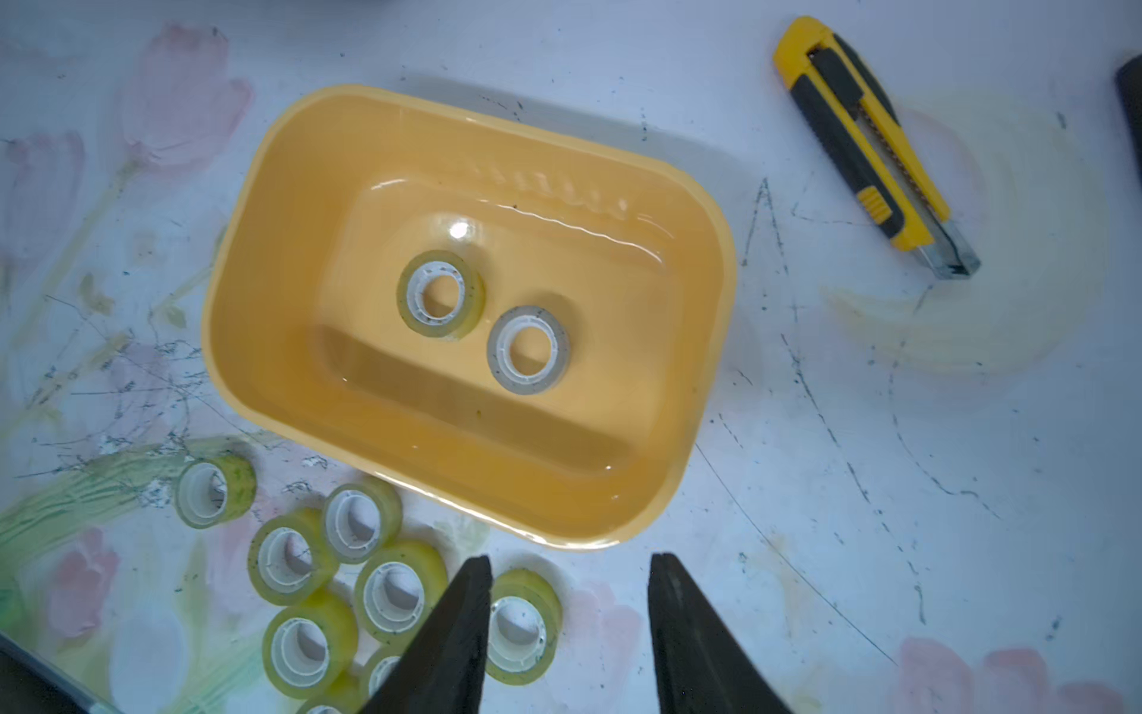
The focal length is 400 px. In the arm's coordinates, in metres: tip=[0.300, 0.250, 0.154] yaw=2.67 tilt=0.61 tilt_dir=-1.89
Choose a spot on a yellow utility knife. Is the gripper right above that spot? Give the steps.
Yellow utility knife: at (830, 83)
Spot straight below the gripper: (592, 484)
Error right in the image ≈ 0.130 m
Error up in the image ≈ 0.201 m
Image right, in the arm's axes = (cos(yaw), sin(yaw)) = (cos(2.67), sin(2.67)) = (-0.891, 0.454)
Image up, in the arm's axes = (-sin(yaw), cos(yaw)) = (-0.454, -0.891)
Move = error right · image right + error up · image up = 0.130 · (-0.891, 0.454) + 0.201 · (-0.454, -0.891) = (-0.207, -0.120) m
New position = tip + move = (0.300, 0.250) + (-0.207, -0.120) = (0.093, 0.130) m
Length of the move = √((-0.207)² + (-0.120)²) = 0.239 m
Lined up (within 0.02 m)? 0.239 ≥ 0.02, so no
